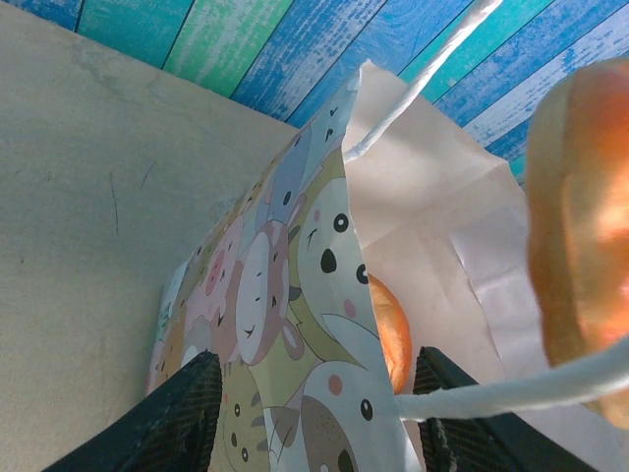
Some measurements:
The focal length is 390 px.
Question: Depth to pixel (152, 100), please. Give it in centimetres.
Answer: 43.2

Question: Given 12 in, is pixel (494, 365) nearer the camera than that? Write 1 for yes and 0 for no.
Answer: 1

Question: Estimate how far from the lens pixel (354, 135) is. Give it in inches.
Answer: 7.3

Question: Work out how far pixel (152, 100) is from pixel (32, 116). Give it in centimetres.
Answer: 12.5

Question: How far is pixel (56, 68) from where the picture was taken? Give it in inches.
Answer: 14.7

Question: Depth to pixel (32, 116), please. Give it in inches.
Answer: 13.3

